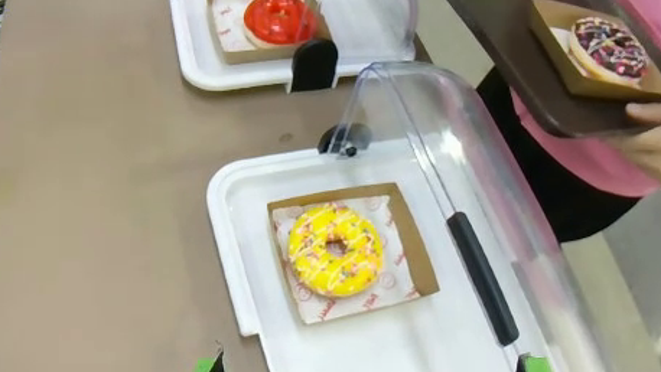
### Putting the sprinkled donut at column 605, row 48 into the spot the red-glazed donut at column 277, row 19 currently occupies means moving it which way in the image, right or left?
Left.

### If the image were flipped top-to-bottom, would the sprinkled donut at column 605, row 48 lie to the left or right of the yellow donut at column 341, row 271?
Right.

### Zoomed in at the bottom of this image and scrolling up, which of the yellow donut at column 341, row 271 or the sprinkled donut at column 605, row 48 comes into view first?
The yellow donut.

